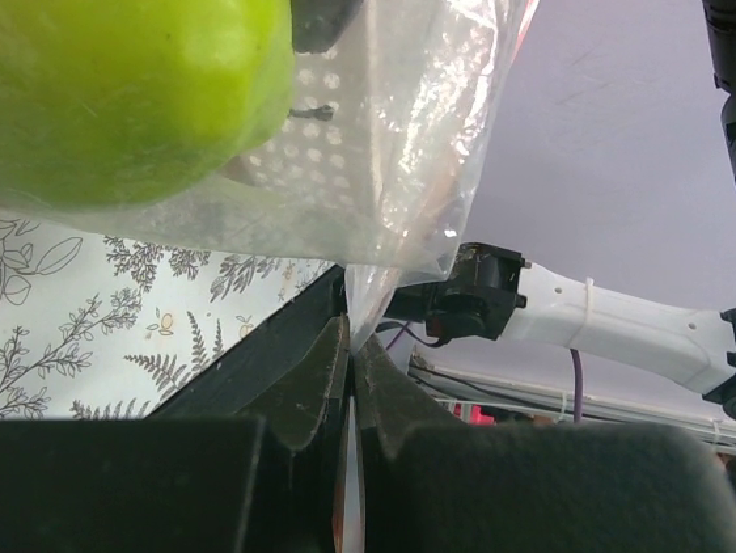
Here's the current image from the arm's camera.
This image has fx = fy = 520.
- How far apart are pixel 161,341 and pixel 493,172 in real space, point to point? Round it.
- That's roughly 61 centimeters.
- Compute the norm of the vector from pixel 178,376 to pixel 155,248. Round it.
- It comes to 7 centimeters.
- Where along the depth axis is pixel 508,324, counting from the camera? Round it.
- Its depth is about 47 centimeters.
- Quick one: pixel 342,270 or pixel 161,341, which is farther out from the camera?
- Pixel 342,270, it's more distant.
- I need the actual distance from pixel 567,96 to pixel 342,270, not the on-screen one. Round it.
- Somewhere around 43 centimeters.
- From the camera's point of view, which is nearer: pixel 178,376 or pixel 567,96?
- Pixel 178,376 sits closer.
